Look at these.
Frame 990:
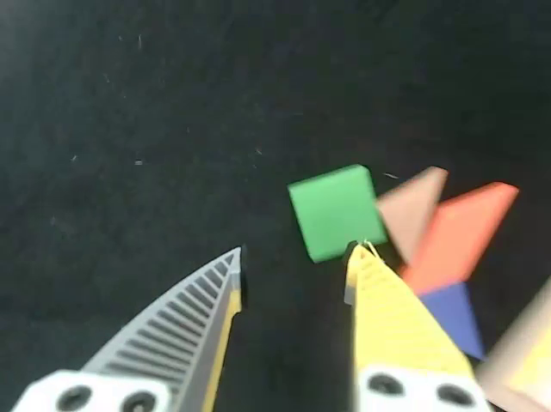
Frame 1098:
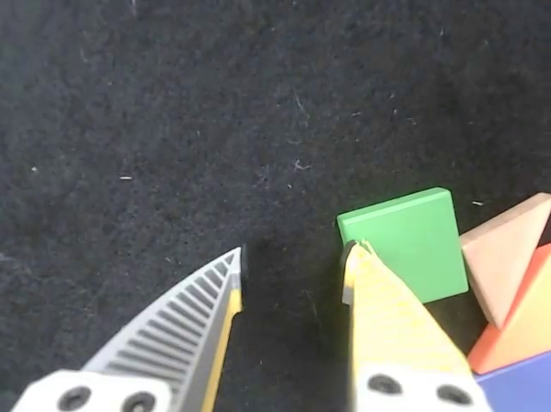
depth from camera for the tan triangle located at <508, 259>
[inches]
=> 5.0 inches
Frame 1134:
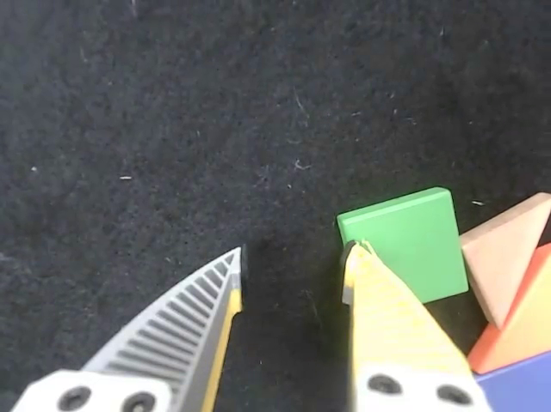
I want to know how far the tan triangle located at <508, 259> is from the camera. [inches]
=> 5.0 inches
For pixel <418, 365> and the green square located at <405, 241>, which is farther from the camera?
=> the green square located at <405, 241>
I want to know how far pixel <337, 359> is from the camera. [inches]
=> 5.4 inches
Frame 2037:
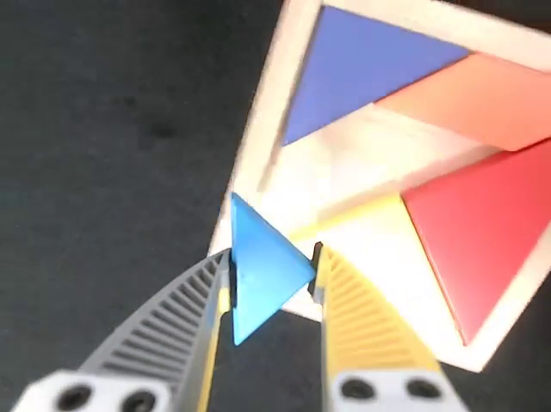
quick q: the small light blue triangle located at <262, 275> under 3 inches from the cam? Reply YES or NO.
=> NO
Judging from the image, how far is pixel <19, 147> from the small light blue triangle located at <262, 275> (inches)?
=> 4.3 inches
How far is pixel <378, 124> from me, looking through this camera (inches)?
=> 5.2 inches
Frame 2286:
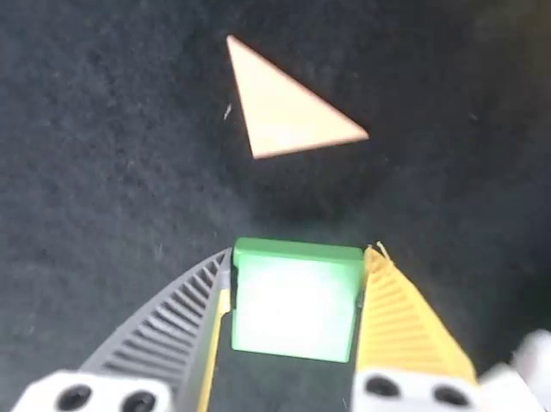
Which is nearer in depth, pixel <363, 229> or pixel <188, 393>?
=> pixel <188, 393>
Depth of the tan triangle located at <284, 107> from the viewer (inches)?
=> 5.2 inches
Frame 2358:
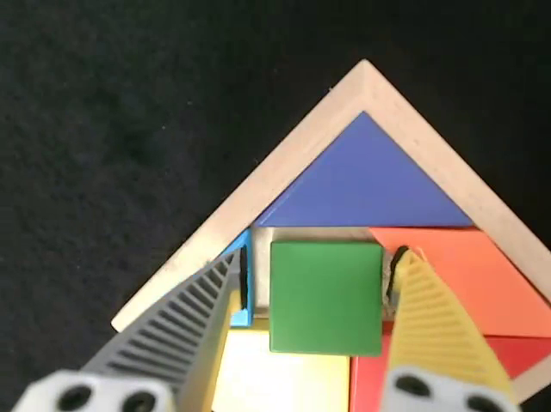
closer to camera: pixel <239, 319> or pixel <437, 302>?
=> pixel <437, 302>
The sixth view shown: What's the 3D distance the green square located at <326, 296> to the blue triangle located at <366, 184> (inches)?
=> 1.5 inches
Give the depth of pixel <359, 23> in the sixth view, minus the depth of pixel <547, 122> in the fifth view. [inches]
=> -1.5 inches
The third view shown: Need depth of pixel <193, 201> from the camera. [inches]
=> 4.8 inches
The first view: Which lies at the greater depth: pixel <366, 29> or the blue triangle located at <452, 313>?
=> the blue triangle located at <452, 313>
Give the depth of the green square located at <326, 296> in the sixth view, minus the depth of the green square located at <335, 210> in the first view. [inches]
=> -1.6 inches
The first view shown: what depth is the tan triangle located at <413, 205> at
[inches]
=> 6.7 inches
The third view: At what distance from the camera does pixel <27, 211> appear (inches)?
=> 4.7 inches
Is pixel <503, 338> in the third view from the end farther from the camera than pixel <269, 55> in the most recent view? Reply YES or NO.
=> YES
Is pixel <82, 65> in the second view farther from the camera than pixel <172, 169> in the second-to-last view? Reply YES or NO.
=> NO
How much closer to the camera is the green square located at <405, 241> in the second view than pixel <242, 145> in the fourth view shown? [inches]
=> 1.0 inches
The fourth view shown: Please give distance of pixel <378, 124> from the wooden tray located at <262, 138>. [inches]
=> 1.6 inches
